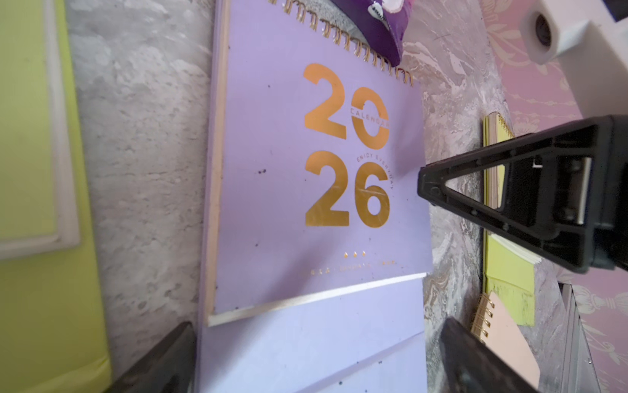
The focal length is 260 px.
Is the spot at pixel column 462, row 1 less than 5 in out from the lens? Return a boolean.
False

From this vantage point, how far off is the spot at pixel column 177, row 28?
4.2 in.

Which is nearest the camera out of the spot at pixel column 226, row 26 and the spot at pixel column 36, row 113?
The spot at pixel column 36, row 113.

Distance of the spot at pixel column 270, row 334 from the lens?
4.3 in.

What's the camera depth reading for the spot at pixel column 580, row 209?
4.4 in.

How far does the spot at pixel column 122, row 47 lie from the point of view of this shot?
3.7 in.

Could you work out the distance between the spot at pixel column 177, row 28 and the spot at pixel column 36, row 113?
2.4 in.

